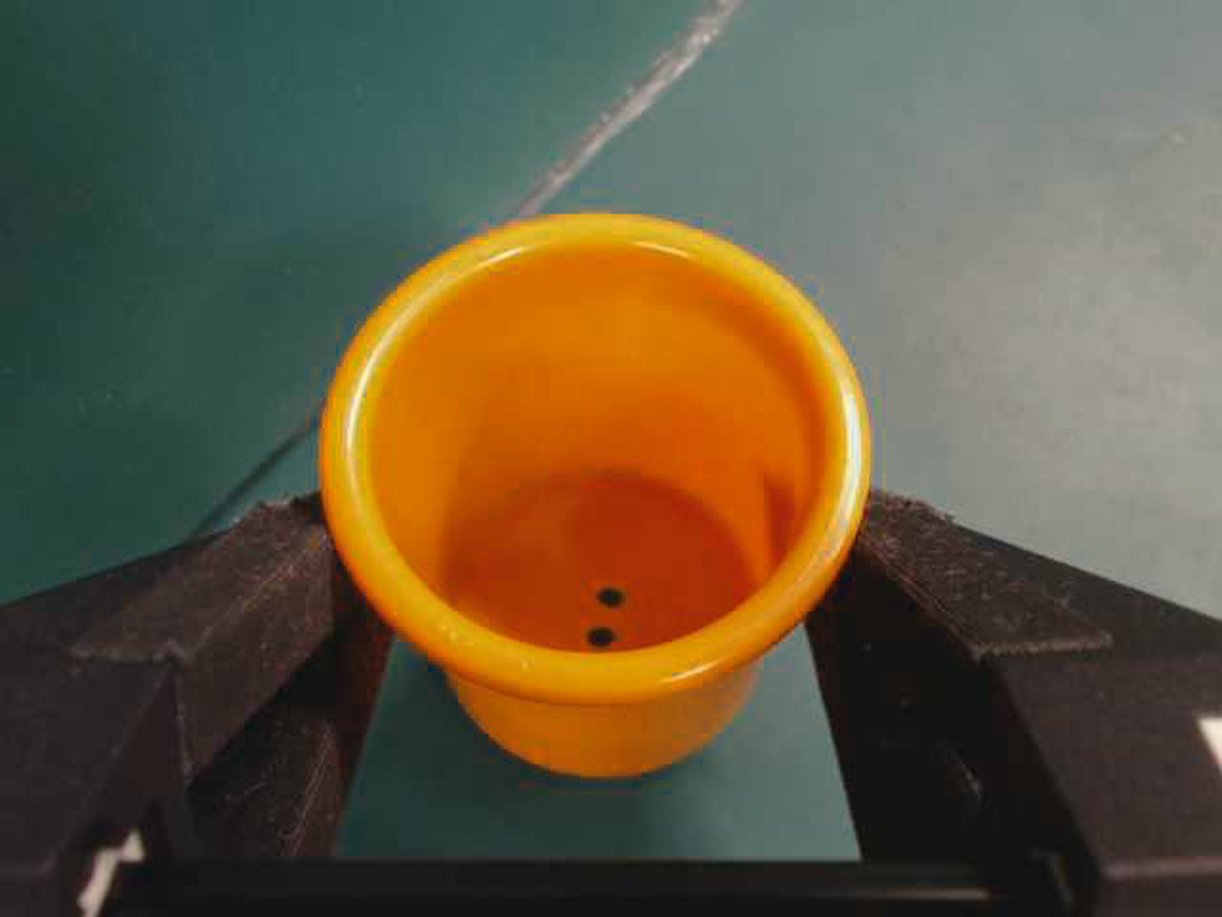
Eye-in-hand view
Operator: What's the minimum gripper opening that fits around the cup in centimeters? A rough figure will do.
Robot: Around 5 centimeters across.
